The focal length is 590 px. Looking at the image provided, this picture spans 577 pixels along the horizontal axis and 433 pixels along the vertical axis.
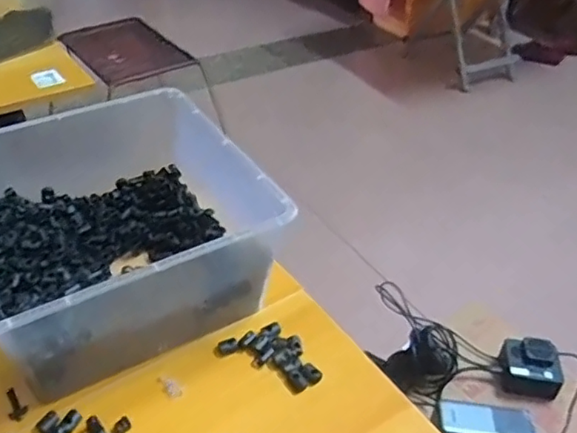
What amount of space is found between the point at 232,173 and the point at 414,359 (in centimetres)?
42.0

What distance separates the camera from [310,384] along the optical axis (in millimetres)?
580

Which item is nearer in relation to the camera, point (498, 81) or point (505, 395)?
point (505, 395)

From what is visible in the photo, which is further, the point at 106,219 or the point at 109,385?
the point at 106,219

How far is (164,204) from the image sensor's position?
742 millimetres

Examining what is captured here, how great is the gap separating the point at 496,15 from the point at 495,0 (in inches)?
2.44

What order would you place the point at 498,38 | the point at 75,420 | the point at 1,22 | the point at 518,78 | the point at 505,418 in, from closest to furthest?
the point at 75,420, the point at 505,418, the point at 1,22, the point at 518,78, the point at 498,38

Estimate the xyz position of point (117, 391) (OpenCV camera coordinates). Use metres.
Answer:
(-0.163, 0.166, 0.558)

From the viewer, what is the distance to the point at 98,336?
1.870ft

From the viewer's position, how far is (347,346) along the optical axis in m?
0.602

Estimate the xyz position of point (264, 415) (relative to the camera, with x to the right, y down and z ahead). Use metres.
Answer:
(-0.024, 0.192, 0.573)

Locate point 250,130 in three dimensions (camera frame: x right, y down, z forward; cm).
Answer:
(-14.2, -32.1, 222.3)

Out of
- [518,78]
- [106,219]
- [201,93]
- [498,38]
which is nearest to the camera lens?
[106,219]

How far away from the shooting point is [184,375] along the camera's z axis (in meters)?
0.584

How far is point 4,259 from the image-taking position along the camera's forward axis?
25.45 inches

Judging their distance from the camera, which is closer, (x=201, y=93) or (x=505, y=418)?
(x=505, y=418)

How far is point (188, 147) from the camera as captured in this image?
0.732 metres

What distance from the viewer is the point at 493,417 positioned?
0.814 meters

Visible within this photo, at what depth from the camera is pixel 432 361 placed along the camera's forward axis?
0.877 m

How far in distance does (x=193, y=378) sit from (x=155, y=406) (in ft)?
0.152

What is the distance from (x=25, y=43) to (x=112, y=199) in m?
0.559

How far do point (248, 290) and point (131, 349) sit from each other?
0.135 metres

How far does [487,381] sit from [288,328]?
440mm
